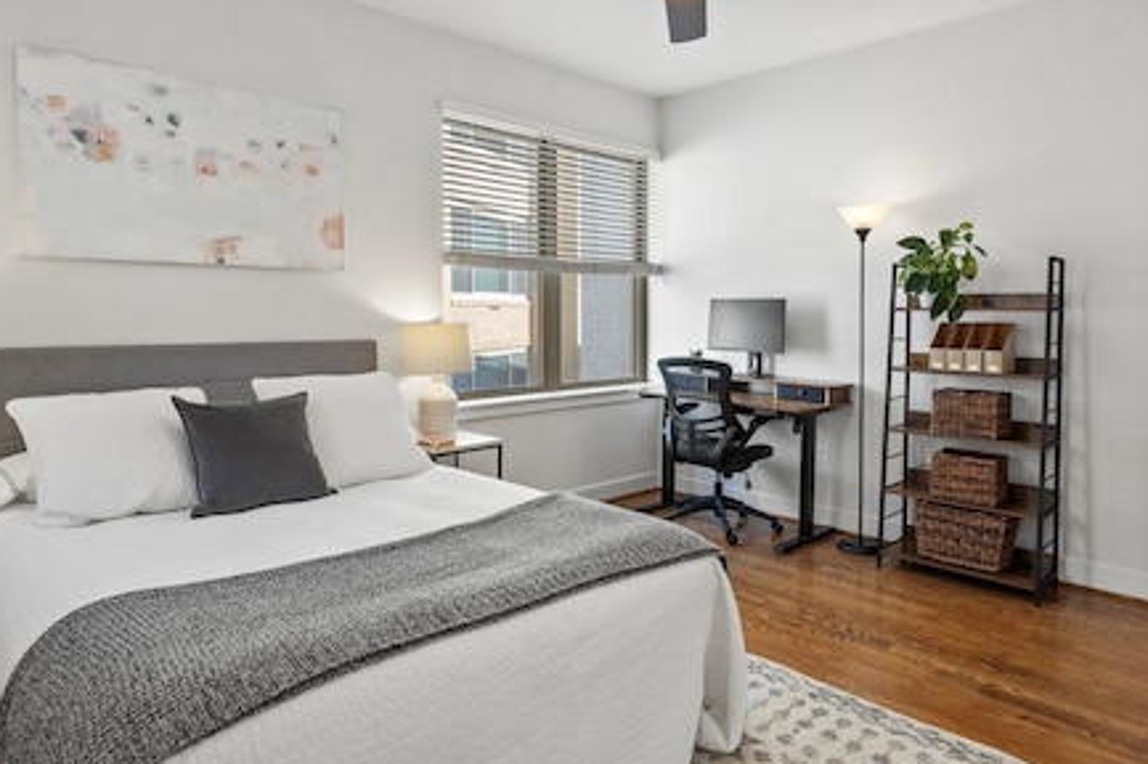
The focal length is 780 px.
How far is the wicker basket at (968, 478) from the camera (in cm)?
358.3
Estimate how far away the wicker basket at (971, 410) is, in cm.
361.8
